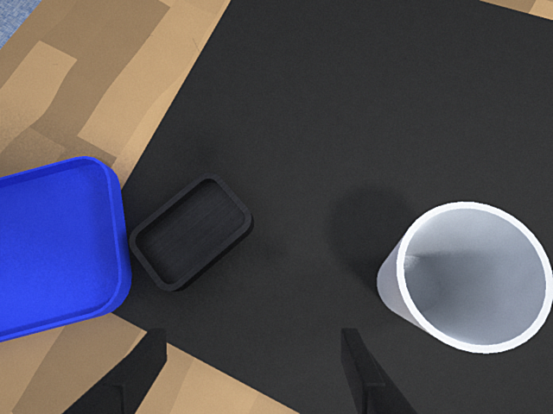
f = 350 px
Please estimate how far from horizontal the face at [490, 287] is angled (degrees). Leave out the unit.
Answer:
84
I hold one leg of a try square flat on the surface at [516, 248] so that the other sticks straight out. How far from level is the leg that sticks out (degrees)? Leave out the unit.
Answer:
6
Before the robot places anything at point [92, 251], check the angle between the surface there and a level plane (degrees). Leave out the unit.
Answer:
0
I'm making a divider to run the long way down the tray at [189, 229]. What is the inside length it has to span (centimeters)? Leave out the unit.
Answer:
7.6
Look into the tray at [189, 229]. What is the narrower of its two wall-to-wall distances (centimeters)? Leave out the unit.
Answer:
4.9
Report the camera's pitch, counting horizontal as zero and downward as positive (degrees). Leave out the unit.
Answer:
74
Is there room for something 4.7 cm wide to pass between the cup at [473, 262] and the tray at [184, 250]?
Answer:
Yes
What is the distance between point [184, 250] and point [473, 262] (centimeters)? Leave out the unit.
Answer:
19.6
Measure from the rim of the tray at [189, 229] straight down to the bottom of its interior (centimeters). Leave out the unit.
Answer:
1.0
